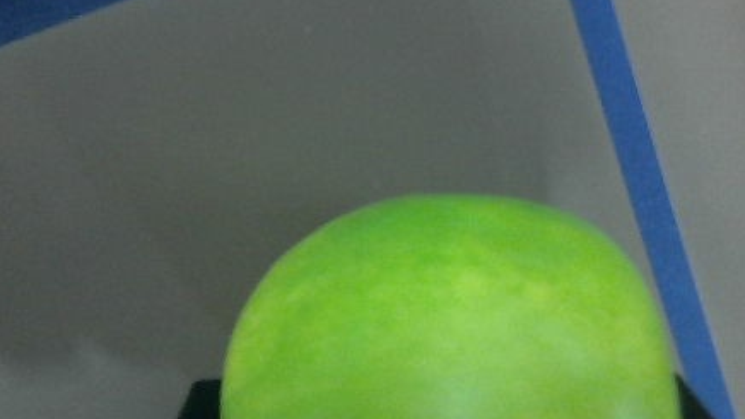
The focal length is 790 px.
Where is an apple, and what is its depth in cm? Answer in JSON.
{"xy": [450, 361], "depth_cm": 12.2}
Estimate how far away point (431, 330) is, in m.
0.124
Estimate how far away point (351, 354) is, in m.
0.124
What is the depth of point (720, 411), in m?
0.206
